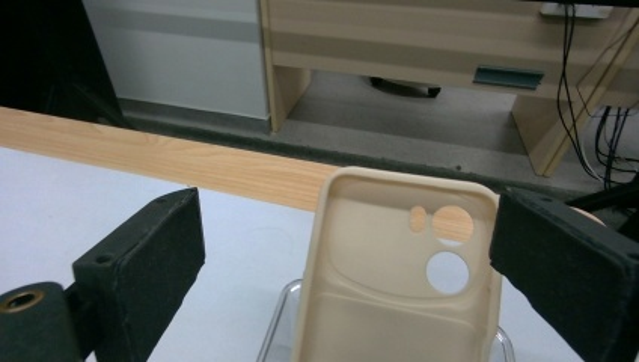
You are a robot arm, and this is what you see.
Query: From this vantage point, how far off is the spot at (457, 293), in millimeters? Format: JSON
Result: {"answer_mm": 142}
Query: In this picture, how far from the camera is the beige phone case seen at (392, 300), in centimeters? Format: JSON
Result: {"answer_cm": 14.5}
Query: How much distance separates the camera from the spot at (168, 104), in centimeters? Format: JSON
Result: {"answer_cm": 160.5}
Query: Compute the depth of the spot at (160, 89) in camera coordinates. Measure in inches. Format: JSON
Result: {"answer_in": 61.3}
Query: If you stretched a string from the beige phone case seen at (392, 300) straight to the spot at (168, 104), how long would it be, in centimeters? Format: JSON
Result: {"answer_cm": 170.6}
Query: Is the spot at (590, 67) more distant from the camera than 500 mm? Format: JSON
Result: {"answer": true}
